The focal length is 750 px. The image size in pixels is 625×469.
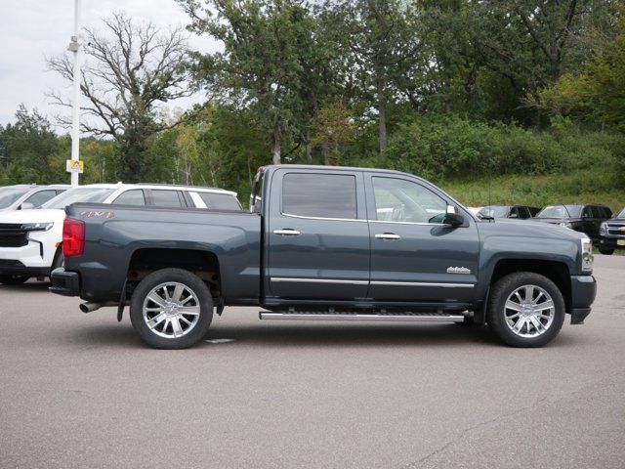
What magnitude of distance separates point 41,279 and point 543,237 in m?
11.1

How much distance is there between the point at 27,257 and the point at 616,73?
92.9 feet

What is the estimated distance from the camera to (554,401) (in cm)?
615

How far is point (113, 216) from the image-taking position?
8.18 metres

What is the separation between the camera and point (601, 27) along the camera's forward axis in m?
39.2

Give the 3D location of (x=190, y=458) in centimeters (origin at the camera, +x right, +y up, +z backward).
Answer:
(-74, -137, -461)

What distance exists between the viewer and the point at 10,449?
472 cm

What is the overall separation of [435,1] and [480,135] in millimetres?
16209

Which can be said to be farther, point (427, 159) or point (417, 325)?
point (427, 159)

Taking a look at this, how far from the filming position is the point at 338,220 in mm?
8531

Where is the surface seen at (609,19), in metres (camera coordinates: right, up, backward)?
(18.51, 13.41, -46.88)

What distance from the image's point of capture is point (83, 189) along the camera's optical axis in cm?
1410

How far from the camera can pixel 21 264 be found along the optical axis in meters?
13.1

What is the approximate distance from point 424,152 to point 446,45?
10036 millimetres

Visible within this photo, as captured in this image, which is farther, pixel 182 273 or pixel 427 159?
pixel 427 159

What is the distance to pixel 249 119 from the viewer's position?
60.5m

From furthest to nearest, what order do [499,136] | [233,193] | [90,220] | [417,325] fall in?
[499,136] → [233,193] → [417,325] → [90,220]

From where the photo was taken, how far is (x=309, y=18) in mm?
55000

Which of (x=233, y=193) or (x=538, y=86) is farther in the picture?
(x=538, y=86)

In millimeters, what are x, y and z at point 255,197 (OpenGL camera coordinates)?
(-702, 450, -9258)

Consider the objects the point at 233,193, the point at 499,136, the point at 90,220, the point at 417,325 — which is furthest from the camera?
the point at 499,136

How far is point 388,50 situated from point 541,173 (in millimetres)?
16353

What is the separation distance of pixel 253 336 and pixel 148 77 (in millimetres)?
51857
